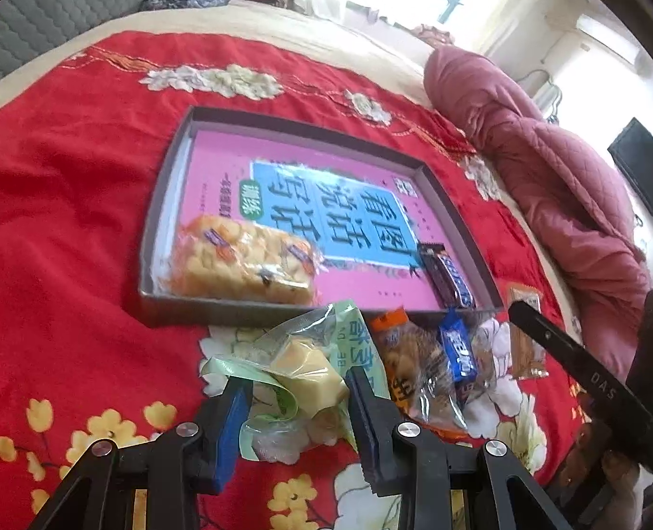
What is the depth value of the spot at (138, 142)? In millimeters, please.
218

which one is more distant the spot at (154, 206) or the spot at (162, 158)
spot at (162, 158)

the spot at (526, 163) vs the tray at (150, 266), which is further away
spot at (526, 163)

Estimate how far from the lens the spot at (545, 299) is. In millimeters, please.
416

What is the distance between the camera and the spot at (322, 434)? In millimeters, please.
153

